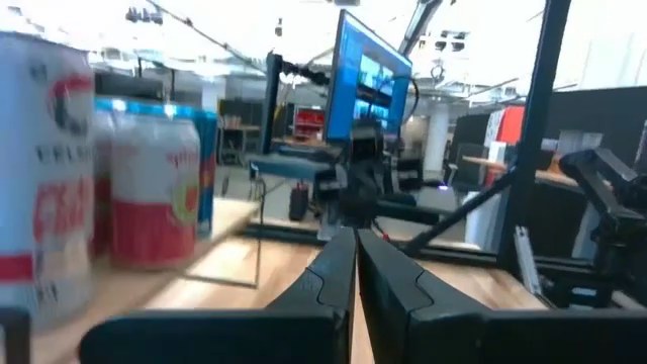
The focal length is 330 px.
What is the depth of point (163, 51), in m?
4.112
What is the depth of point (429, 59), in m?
4.049
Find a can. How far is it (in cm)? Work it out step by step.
Pixel: (45, 72)
Endpoints: (47, 41), (47, 326)
Size in the image = 326 − 41 = 285 px
Actual size ≈ 14.9 cm
Depth = focal length × actual size / size in the image = 330 × 14.9 / 285 = 17.3 cm
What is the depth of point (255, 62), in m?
4.041
